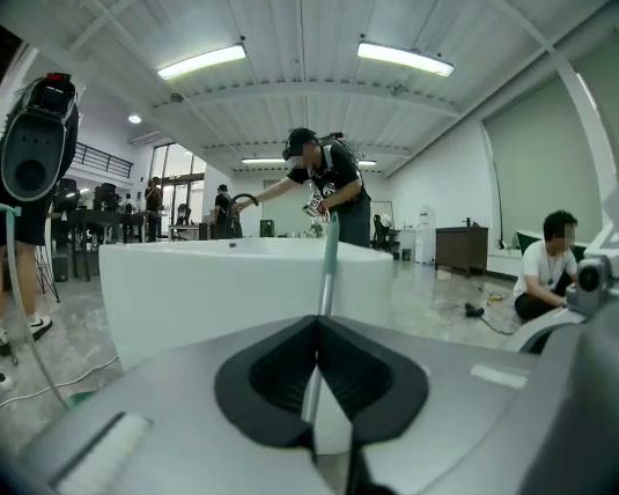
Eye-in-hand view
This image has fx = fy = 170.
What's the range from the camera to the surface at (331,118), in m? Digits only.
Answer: 2.68
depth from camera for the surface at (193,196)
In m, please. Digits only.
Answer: 4.82
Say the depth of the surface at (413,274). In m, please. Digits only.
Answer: 2.40
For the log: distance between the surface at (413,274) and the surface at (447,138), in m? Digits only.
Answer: 2.69
